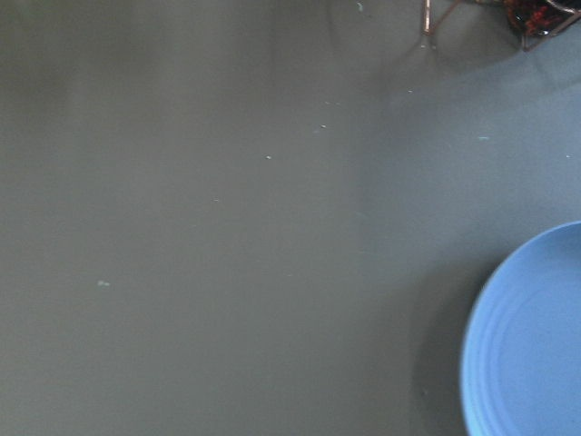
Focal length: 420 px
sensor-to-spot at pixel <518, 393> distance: 31.2 centimetres.
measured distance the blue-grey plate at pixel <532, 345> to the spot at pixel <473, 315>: 5.5 centimetres.
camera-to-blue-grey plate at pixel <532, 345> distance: 31.8 centimetres.
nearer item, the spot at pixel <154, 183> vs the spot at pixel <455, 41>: The spot at pixel <154, 183>.
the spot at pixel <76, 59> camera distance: 29.6 centimetres.
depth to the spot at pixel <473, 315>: 31.0 centimetres.
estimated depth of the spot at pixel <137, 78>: 30.0 centimetres.
